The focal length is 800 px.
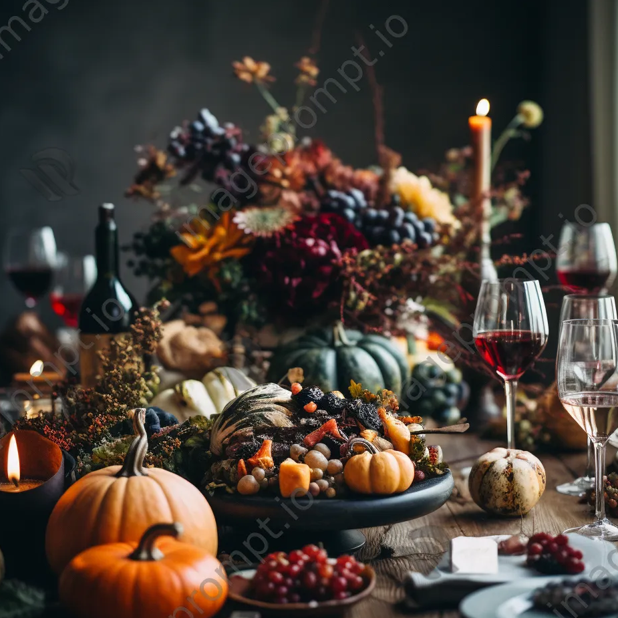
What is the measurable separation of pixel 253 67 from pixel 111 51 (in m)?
2.40

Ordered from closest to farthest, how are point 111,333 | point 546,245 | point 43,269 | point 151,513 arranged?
point 151,513 < point 111,333 < point 43,269 < point 546,245

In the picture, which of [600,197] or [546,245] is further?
[546,245]

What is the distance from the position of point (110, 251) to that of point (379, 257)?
576 millimetres

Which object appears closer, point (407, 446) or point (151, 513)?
point (151, 513)

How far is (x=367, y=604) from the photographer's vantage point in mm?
928

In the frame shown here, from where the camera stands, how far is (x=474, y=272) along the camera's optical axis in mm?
1784

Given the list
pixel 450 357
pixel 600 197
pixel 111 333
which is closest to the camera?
pixel 111 333

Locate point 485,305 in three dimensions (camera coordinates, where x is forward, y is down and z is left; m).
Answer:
(1.28, -0.01, -0.28)

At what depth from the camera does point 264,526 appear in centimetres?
103

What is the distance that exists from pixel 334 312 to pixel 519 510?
0.72 m

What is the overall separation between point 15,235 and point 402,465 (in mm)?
1723

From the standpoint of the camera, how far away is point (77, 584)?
0.85 meters

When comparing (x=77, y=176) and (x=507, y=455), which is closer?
(x=507, y=455)

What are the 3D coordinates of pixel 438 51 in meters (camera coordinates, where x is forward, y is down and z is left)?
(3.85, -1.23, -0.62)

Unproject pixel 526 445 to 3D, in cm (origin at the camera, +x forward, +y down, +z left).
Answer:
(172, 29, -47)

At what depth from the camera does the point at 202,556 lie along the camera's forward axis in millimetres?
891

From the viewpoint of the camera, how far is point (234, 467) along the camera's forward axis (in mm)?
1086

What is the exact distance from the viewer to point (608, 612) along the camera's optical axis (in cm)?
80

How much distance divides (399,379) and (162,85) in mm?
2843

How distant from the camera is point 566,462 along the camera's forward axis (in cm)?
165

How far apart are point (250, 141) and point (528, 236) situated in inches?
57.0

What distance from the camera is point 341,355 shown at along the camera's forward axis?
174 cm
